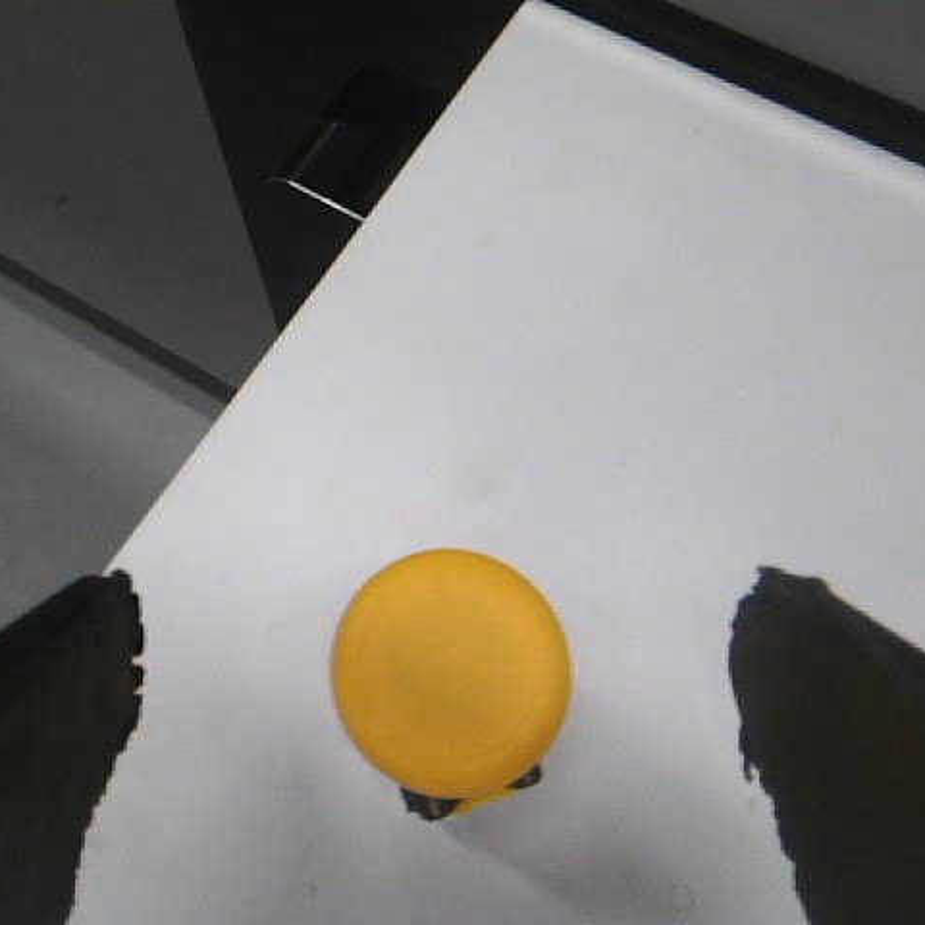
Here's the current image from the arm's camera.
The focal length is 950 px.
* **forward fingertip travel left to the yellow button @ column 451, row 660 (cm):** 3.0
